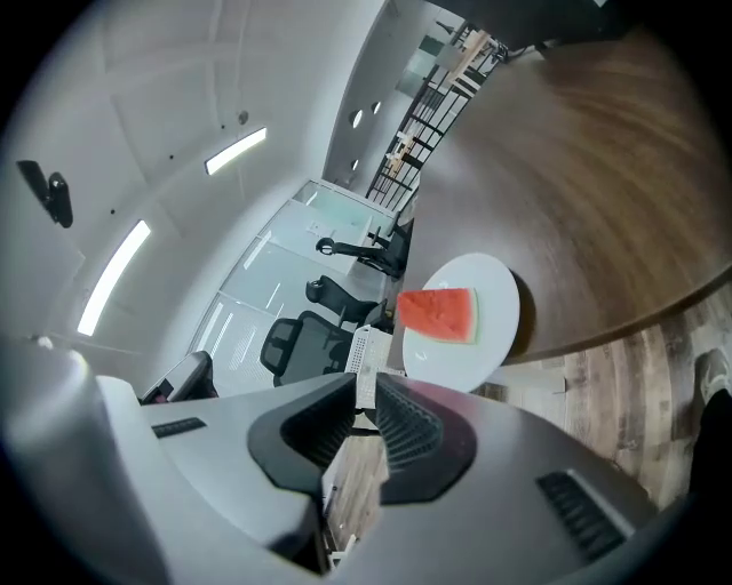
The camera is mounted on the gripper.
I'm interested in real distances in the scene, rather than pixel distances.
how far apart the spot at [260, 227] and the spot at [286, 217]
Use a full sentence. The spot at [286, 217] lies at a distance from the spot at [260, 227] of about 0.53 m.
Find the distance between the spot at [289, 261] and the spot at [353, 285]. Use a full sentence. Measured point to point, the spot at [289, 261] and the spot at [353, 285] are 1.12 m apart.
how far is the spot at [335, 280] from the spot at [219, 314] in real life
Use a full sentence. The distance of the spot at [219, 314] from the spot at [335, 280] is about 1.82 m.
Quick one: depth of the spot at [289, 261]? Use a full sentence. The camera sees the spot at [289, 261] at a depth of 2.64 m.
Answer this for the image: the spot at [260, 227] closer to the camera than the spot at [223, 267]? No
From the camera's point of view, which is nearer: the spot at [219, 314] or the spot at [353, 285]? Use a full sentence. Out of the spot at [219, 314] and the spot at [353, 285], closest to the camera is the spot at [219, 314].
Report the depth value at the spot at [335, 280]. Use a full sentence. The z-distance from the camera to the spot at [335, 280] is 2.78 m.
